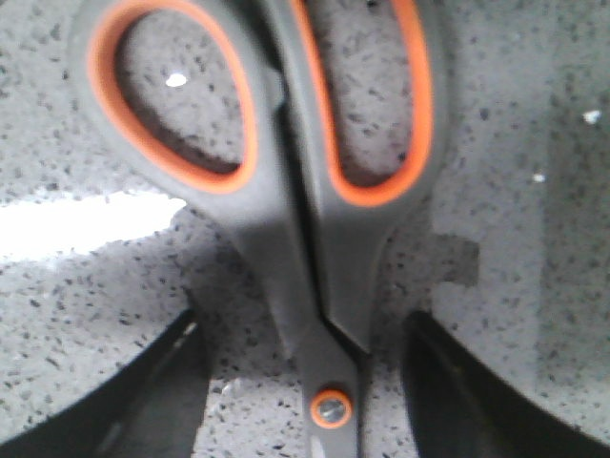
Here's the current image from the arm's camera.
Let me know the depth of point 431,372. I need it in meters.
about 0.087 m
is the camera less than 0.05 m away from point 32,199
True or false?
false
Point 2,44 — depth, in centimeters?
about 10.5 cm
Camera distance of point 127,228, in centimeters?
about 11.7 cm
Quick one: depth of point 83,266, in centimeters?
about 11.8 cm
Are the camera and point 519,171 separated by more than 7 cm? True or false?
true
